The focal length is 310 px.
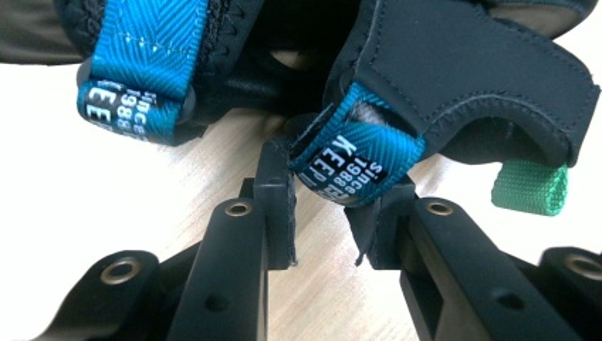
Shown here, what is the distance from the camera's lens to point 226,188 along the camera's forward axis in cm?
13.2

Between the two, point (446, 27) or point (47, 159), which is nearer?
point (446, 27)

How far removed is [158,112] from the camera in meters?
0.080

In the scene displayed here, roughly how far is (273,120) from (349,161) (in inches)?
2.72

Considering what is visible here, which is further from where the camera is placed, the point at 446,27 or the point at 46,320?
the point at 46,320

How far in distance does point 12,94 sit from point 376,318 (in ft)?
0.598

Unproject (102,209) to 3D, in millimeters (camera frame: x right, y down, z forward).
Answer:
(-83, 16, 128)

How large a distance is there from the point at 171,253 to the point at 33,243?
56mm

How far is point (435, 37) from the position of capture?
0.068 metres

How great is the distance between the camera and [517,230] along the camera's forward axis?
137 millimetres

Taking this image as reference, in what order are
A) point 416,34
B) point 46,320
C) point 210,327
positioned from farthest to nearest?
1. point 46,320
2. point 416,34
3. point 210,327

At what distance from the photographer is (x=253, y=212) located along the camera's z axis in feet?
0.245

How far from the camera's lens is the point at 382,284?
13.1 centimetres

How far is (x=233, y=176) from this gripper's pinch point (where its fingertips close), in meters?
0.043

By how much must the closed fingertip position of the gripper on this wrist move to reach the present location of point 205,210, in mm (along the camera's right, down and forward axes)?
(-45, 22, 23)

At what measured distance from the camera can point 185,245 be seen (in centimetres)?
12.9

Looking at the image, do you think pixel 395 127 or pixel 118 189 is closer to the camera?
pixel 395 127

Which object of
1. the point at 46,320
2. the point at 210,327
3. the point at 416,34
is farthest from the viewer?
the point at 46,320

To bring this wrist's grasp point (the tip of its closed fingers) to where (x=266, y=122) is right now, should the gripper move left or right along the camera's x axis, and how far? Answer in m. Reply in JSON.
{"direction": "left", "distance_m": 0.020}

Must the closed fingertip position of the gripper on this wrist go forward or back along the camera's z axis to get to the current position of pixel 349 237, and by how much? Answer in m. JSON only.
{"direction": "forward", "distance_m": 0.025}

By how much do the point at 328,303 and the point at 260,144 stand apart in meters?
0.074

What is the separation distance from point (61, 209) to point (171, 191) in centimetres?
4.5

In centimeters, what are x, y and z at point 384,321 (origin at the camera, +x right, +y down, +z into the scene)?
(3.5, 6.4, 13.0)

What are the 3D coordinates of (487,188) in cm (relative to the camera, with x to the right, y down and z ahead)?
(8.4, 0.8, 13.9)

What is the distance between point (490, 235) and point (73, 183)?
7.16 inches

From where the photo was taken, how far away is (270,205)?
0.078 meters

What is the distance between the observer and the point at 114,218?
0.128m
